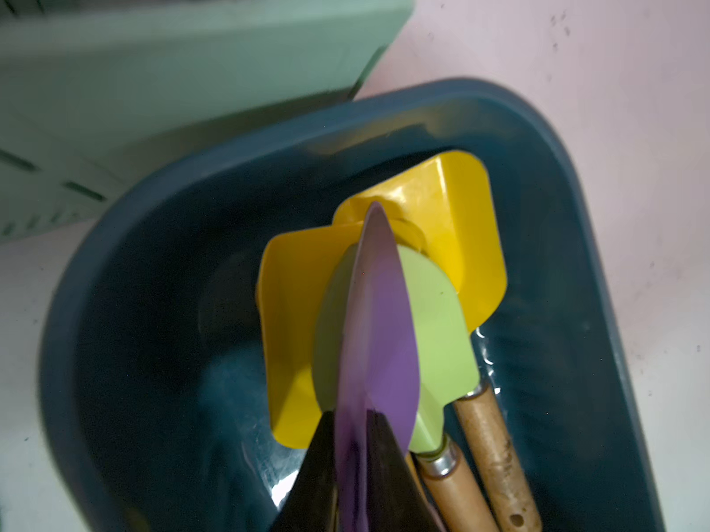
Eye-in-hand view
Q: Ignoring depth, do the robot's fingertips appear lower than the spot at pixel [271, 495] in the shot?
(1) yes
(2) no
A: (2) no
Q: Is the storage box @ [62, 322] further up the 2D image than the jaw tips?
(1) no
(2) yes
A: (2) yes
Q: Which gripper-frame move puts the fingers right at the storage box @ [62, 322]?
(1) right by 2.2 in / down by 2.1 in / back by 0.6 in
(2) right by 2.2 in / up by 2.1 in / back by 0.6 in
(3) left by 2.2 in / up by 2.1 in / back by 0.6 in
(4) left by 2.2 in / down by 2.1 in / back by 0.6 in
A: (3) left by 2.2 in / up by 2.1 in / back by 0.6 in
